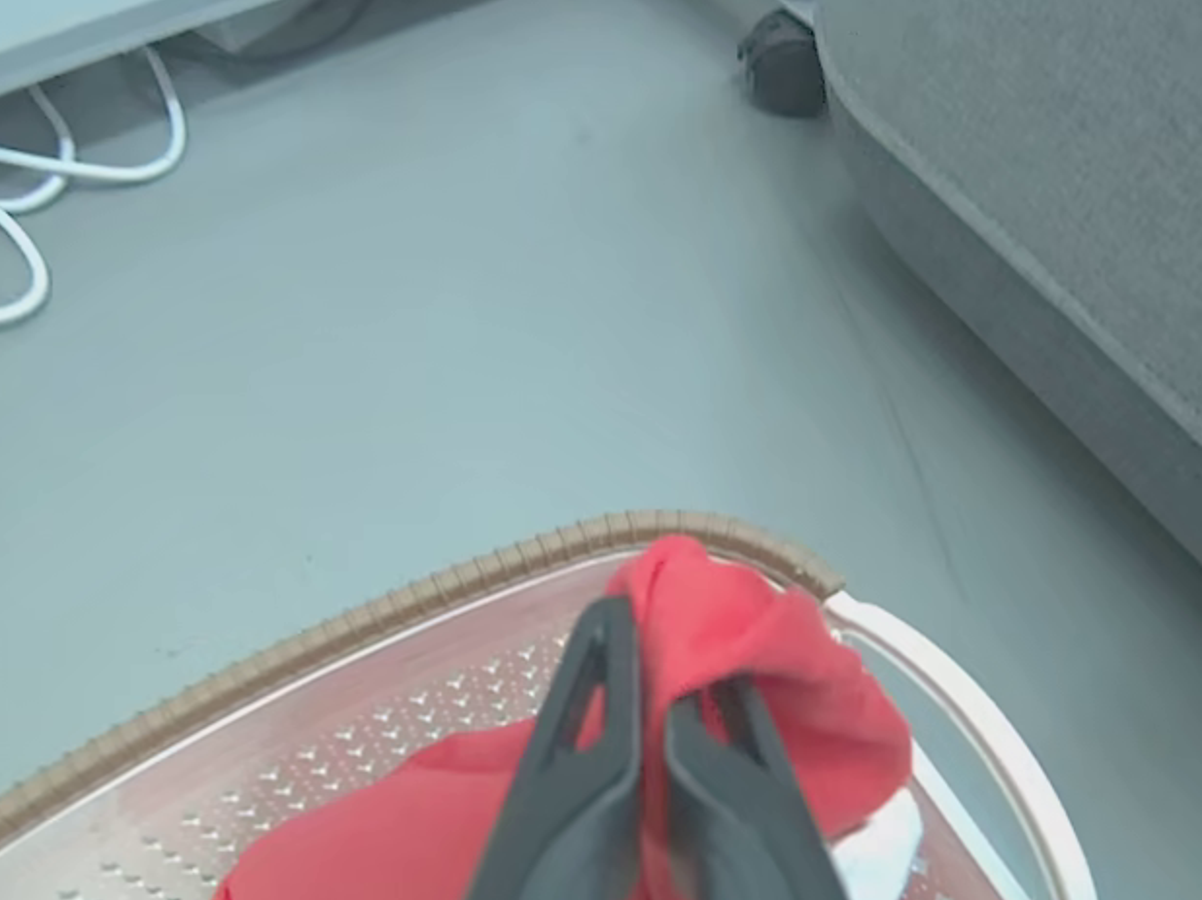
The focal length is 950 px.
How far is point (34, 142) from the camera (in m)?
0.534
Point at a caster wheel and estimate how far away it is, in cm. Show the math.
Pixel: (782, 65)
Opposite edges: (768, 14), (792, 118)
Apparent size = √((792 − 768)² + (118 − 14)²) = 107 px
Real size ≈ 6.4 cm
Distance = focal length × real size / apparent size = 950 × 6.4 / 107 = 56.8 cm
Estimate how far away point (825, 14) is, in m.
0.440
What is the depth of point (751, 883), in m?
0.070
